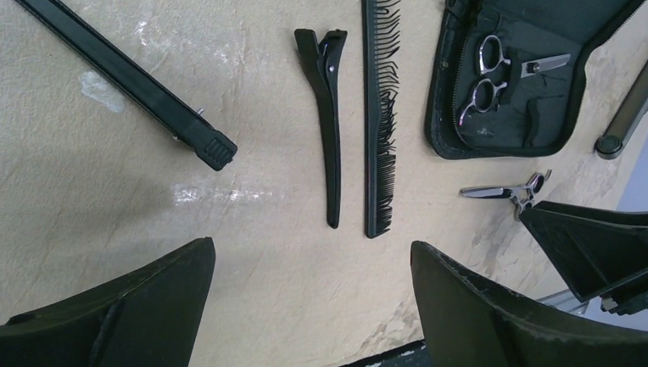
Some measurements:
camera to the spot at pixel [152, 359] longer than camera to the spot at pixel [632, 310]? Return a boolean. False
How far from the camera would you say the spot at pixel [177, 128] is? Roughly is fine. Around 142 mm.
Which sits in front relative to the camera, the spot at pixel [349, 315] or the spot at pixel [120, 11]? The spot at pixel [120, 11].
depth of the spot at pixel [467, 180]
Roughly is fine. Around 309 mm.
